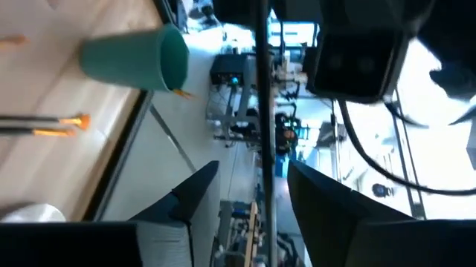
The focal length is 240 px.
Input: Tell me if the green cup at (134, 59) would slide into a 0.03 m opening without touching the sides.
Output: no
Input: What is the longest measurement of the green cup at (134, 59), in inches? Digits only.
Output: 5.5
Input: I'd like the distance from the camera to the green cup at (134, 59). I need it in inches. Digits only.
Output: 11.2
